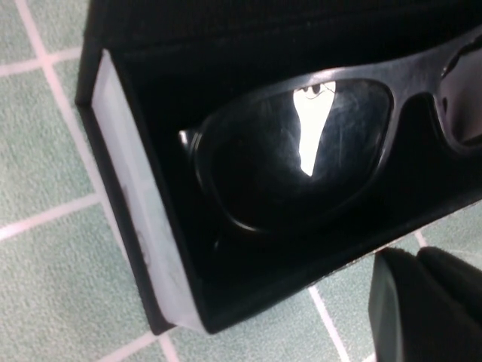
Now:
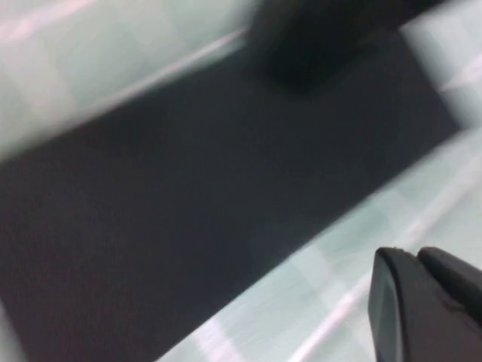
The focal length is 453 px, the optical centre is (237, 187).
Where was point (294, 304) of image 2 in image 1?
hidden
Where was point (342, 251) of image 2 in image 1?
[469, 244]
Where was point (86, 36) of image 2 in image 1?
out of view
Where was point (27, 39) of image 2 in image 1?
out of view
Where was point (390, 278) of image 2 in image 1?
on the gripper
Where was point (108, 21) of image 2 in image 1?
out of view
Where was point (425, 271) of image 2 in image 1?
on the gripper
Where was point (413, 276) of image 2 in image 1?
on the gripper
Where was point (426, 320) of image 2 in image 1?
on the gripper
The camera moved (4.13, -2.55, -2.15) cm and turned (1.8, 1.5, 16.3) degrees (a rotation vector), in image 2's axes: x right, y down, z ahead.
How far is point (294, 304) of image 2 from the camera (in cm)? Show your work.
Same point in image 1: hidden, so can't triangulate
Estimated depth ≈ 18.4 cm
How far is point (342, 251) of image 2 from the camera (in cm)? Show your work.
Same point in image 1: (469, 244)
Lens distortion: small
Corrected for the turn = (469, 244) rotated by (-1.8, -1.5, -16.3) degrees = (463, 192)
Disparity in x = 463 - 342 = 121 px
Pixels from centre = 463 - 237 = 226 px
Depth = (focal length · move right - pixels from centre · move ahead) / disparity = (453 · 4.13 - 226 · (-2.15)) / 121 = (1870.89 - (-485.9)) / 121 = 2356.79 / 121 = 19.5 cm
